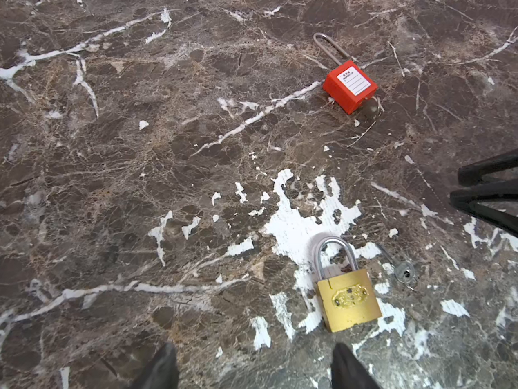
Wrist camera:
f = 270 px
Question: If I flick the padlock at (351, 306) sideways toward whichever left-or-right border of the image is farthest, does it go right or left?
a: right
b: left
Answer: b

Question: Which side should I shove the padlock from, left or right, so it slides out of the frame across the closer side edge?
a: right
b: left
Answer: b

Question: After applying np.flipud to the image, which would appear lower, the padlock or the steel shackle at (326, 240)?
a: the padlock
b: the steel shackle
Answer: b

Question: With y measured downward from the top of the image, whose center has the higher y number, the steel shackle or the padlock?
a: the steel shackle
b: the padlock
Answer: b

